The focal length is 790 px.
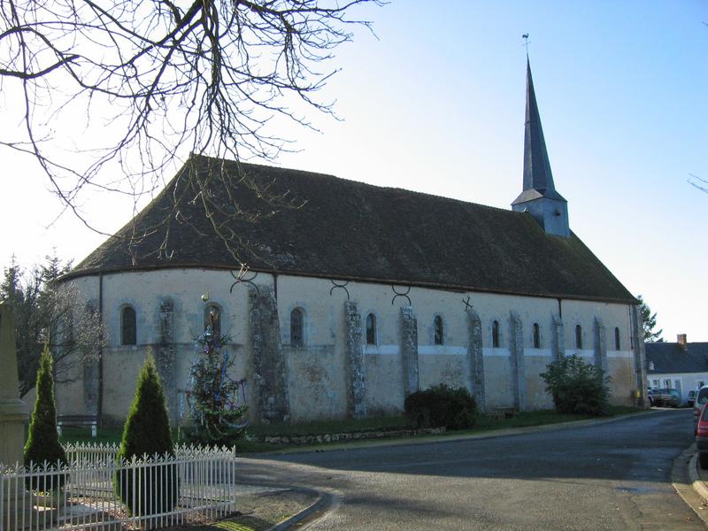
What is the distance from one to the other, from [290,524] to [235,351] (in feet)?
57.7

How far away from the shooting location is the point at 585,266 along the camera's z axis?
146ft

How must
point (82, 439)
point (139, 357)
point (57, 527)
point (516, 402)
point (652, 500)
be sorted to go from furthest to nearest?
1. point (516, 402)
2. point (139, 357)
3. point (82, 439)
4. point (652, 500)
5. point (57, 527)

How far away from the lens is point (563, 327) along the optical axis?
4009cm

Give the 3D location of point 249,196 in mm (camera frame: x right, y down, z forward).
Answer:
(-4109, -2687, 31031)

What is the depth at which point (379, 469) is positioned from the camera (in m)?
16.9

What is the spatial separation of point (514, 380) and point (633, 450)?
57.6 ft

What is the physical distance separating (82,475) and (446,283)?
83.1 ft

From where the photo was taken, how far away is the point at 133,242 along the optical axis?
1027 cm

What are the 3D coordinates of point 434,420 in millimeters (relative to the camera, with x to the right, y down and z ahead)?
(2957, 5672, 28922)

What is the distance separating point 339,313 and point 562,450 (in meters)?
12.9

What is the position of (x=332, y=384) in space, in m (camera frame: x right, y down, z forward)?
(-0.84, 4.58, 30.50)

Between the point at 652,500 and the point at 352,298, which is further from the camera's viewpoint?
the point at 352,298

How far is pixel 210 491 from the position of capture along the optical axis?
11.6m

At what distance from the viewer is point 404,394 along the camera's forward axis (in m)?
32.6

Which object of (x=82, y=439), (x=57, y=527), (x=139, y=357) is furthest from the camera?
(x=139, y=357)

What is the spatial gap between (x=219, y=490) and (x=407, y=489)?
3.51 metres

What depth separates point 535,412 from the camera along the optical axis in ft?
120

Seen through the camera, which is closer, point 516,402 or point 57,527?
point 57,527

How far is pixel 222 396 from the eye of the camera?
21.8 m

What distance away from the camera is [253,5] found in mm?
9164

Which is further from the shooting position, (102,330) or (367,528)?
(102,330)

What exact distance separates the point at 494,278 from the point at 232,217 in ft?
93.6
